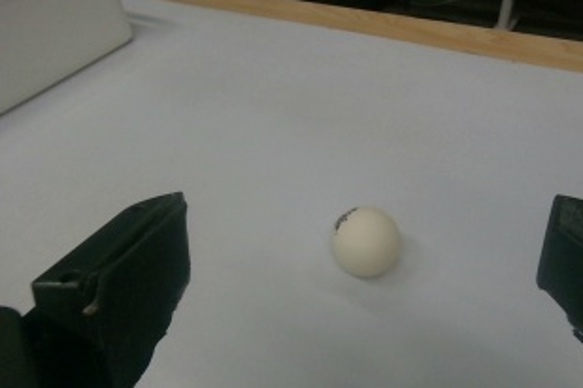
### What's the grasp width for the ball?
3.9 cm

